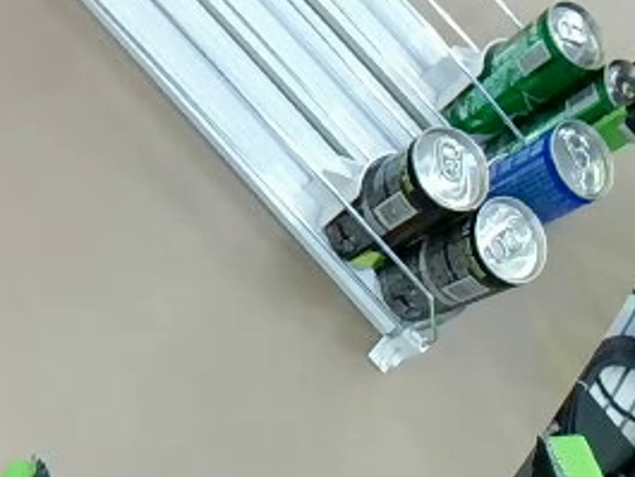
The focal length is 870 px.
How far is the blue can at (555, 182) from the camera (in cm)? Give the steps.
Physical span ~ 5.1 cm
Endpoints: (532, 136), (570, 211)
Span in pixels = sqrt((570 - 532)**2 + (211 - 136)**2) = 84 px
Depth = focal length * physical span / span in pixels = 870 * 5.1 / 84 = 52.8 cm
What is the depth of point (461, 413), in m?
0.58
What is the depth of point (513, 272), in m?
0.47
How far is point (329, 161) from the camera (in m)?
0.59
